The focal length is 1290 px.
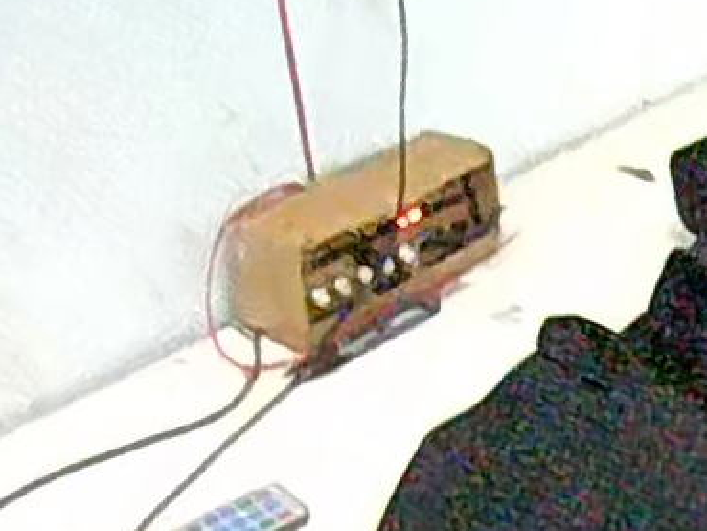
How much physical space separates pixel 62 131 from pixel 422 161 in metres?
0.23

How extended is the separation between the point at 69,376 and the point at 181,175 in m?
0.14

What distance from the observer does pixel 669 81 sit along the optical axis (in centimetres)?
108.6

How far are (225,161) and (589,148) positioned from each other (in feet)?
1.00

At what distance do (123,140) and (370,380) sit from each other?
0.657 feet

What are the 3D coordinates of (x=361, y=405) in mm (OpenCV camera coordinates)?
(5, 79, 737)

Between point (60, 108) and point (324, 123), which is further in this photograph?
point (324, 123)

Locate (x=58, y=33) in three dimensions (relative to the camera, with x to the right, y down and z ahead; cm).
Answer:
(-15.5, -12.3, 70.1)

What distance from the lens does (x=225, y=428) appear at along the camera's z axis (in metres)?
0.73

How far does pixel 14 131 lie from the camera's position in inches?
27.87

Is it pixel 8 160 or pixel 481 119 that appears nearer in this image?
pixel 8 160

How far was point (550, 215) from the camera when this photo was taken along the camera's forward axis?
0.90 metres

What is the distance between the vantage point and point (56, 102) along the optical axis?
72.0cm

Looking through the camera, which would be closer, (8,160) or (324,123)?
(8,160)

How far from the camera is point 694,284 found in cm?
65.0

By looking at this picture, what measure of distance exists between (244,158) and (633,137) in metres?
0.34

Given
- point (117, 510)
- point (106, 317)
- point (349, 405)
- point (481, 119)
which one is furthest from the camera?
point (481, 119)

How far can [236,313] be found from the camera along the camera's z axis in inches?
32.58

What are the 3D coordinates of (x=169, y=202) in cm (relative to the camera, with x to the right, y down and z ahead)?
(-11.2, -3.9, 80.7)

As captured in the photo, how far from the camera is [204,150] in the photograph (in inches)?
31.78

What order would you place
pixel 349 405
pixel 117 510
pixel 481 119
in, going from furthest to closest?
pixel 481 119 → pixel 349 405 → pixel 117 510

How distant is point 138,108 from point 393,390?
0.723 feet

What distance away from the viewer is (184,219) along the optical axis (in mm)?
819
